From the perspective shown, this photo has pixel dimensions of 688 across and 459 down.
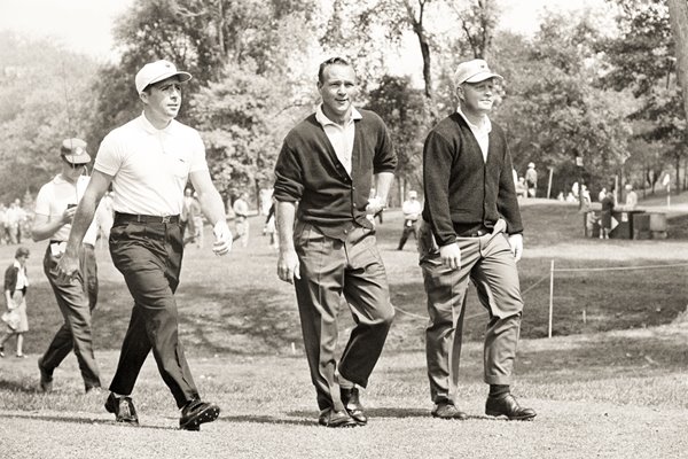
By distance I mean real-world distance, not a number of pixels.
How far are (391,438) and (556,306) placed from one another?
16.2 metres

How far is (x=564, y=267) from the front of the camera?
1103 inches

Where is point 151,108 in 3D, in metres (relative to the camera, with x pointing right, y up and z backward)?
(-1.24, 0.78, -7.09)

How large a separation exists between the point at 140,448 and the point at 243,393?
436 cm

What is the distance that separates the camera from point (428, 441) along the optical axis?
21.2 ft

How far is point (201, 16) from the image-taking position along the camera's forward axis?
57281 millimetres

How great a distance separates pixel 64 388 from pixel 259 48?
4968 cm

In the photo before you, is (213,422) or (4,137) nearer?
(213,422)

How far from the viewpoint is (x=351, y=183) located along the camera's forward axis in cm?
731

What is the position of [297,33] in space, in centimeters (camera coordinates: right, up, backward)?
(-233, 982, -5519)

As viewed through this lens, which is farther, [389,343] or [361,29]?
[361,29]

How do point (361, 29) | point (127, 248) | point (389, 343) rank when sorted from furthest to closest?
point (361, 29), point (389, 343), point (127, 248)

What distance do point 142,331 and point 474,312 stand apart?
53.6ft

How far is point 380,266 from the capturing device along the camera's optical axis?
7445 millimetres

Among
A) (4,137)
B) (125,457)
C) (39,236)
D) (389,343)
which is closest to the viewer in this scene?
(125,457)

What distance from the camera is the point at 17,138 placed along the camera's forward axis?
222ft

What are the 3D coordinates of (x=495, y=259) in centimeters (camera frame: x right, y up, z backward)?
(105, -21, -760)

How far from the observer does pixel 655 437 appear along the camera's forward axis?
6.64 m

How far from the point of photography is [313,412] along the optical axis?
26.2 ft

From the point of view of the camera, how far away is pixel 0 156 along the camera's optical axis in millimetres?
71875

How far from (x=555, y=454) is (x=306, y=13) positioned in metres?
28.5

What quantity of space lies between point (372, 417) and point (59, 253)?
4390mm

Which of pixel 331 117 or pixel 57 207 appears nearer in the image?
pixel 331 117
